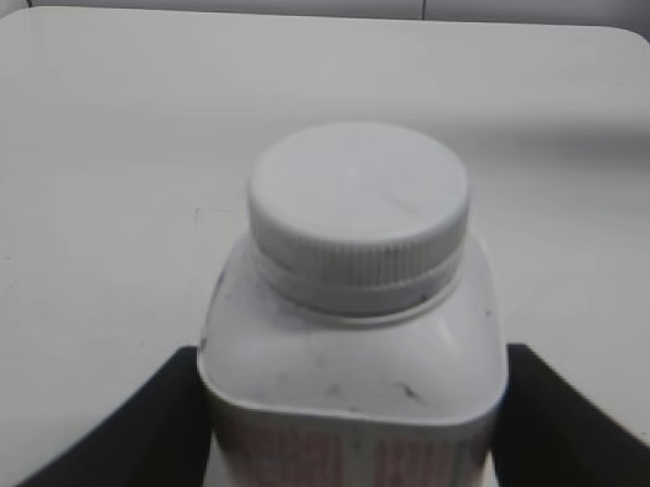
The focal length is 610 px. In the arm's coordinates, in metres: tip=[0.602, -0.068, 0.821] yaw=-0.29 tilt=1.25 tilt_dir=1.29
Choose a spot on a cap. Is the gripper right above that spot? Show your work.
Cap: pixel (359, 214)
Where the gripper would land: (349, 373)
Offset right in the image ≈ 0.002 m
Offset up in the image ≈ -0.002 m
Image right, in the arm's axes = (cos(yaw), sin(yaw)) = (cos(-0.29), sin(-0.29)) = (0.958, -0.286)
Image up, in the arm's axes = (-sin(yaw), cos(yaw)) = (0.286, 0.958)
Move = offset right * image right + offset up * image up = 0.002 * (0.958, -0.286) + (-0.002) * (0.286, 0.958) = (0.001, -0.002) m
Goal = tip + move = (0.602, -0.068) + (0.001, -0.002) = (0.603, -0.070) m
Distance to move = sqrt(0.001^2 + (-0.002)^2) = 0.002 m
Lined up (within 0.02 m)? 0.002 < 0.02, so yes
